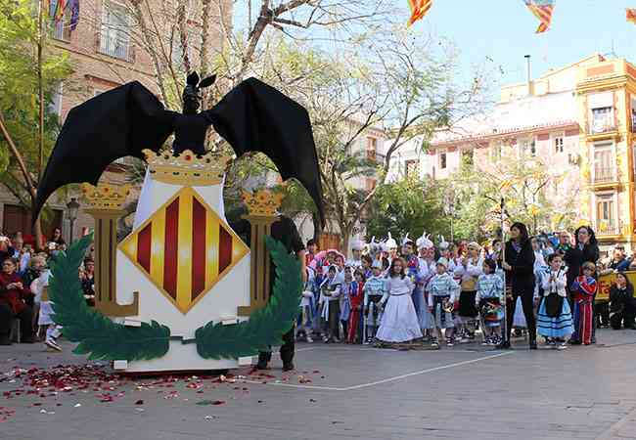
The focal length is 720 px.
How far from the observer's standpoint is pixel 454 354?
10.3 m

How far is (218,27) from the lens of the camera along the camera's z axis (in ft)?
61.6

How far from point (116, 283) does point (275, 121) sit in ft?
8.06

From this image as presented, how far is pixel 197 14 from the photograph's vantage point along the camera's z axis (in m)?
16.4

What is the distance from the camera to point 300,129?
26.6 feet

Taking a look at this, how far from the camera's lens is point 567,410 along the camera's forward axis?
535cm

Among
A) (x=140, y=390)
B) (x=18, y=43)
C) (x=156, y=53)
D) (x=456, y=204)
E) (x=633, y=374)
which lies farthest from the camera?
(x=456, y=204)

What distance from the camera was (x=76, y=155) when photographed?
297 inches

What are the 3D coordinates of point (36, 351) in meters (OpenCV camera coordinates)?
(-4.37, 2.04, 11.11)

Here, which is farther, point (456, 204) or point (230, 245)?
point (456, 204)

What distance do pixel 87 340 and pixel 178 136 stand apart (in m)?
2.34

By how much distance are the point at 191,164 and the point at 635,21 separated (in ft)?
68.0

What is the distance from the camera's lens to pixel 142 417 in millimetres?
5168

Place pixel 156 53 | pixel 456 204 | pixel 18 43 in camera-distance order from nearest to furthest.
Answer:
1. pixel 156 53
2. pixel 18 43
3. pixel 456 204

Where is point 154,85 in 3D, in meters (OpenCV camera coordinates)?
(-5.60, -4.60, 24.44)

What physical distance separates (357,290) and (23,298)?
610 centimetres

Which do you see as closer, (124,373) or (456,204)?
(124,373)

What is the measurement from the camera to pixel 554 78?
54875mm

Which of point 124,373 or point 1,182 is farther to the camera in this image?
point 1,182

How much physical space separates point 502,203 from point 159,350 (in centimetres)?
650

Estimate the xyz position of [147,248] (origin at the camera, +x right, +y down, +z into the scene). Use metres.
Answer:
(-1.73, 0.29, 7.25)

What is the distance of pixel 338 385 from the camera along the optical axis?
6.81m

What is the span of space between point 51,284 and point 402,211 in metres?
33.3
